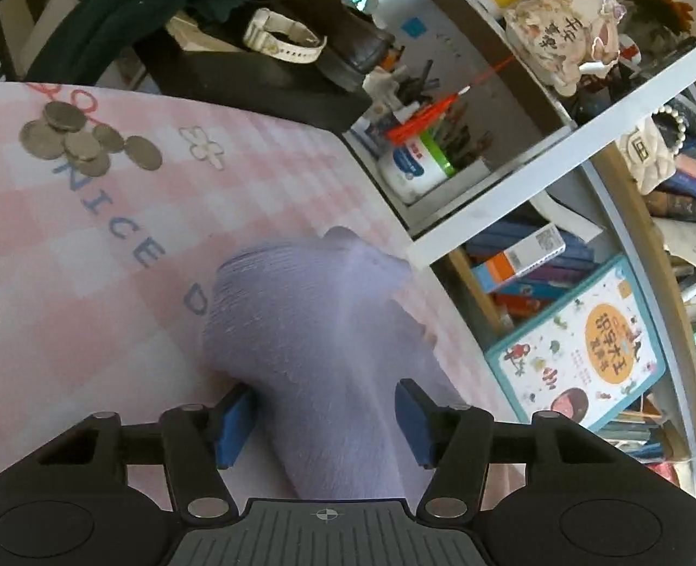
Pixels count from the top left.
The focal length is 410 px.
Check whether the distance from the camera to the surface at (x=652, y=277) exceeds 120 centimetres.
no

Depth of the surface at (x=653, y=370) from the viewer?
54.8 centimetres

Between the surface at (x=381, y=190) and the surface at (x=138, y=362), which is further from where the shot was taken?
the surface at (x=381, y=190)

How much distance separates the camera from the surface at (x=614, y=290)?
54.2 centimetres

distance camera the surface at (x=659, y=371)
54.7 centimetres

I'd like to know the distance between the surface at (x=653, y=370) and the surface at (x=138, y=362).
74.9 centimetres

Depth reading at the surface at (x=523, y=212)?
58.7 centimetres

